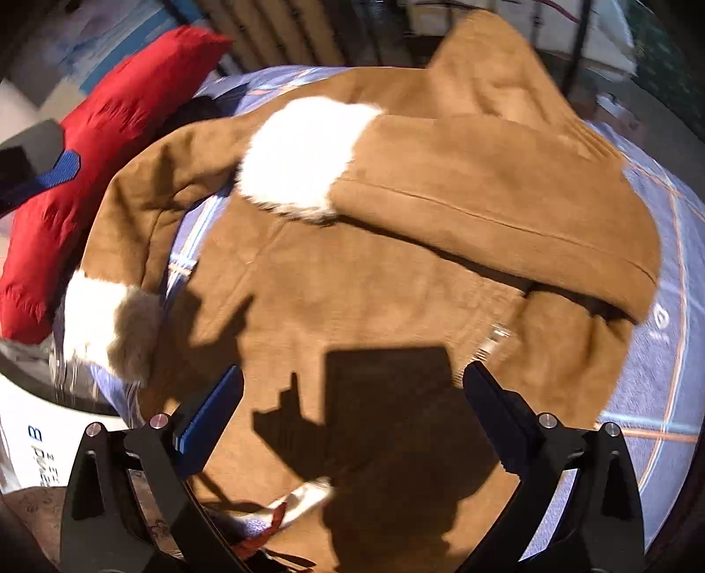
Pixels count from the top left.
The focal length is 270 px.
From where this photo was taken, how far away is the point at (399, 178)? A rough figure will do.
20 cm
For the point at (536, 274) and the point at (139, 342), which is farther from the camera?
the point at (139, 342)
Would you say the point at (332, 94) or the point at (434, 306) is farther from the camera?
the point at (332, 94)
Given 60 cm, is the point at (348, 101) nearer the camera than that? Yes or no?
yes
